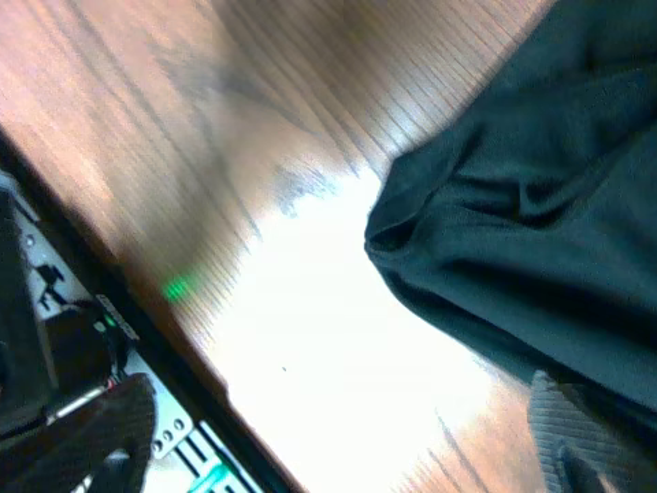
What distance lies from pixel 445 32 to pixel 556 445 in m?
0.178

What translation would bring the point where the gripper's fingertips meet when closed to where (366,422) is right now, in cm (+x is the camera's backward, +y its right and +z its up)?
(-18.6, 2.2, -7.7)

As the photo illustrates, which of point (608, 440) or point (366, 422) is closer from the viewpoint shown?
point (608, 440)

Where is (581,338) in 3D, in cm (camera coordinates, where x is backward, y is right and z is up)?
(-20.4, 11.9, -4.3)

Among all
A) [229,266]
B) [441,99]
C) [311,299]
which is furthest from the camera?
[229,266]

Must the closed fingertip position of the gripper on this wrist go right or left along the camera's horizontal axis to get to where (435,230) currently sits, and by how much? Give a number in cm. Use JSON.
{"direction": "right", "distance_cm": 5.2}

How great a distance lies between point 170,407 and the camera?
32.3 cm

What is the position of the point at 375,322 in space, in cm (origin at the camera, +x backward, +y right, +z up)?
(-25.7, 2.8, -4.4)

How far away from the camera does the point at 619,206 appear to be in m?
0.185

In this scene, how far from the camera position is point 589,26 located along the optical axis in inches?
6.75

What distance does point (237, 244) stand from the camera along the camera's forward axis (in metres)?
0.287

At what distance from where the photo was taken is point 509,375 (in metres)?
0.229

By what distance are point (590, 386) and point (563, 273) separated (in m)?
0.058

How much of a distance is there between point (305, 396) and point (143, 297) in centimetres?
14.9

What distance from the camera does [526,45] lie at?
18.4 cm

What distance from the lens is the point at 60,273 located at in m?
0.341

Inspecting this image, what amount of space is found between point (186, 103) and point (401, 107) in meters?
0.137

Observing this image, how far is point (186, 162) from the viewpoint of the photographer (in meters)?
0.288

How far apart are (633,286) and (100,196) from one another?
34.1 cm

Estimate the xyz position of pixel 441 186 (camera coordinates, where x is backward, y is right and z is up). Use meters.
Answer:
(-0.216, 0.055, 0.029)

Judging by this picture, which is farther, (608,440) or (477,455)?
(477,455)

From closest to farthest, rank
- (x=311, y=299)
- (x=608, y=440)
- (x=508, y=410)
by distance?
(x=608, y=440) < (x=508, y=410) < (x=311, y=299)

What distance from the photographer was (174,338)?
1.122ft

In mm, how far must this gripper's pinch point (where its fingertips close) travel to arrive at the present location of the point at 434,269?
146

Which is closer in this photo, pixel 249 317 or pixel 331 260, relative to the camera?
pixel 331 260

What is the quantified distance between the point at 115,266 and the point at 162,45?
17.1 centimetres

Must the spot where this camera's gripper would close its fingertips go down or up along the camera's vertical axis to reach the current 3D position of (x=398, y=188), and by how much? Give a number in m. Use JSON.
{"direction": "up", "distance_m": 0.064}
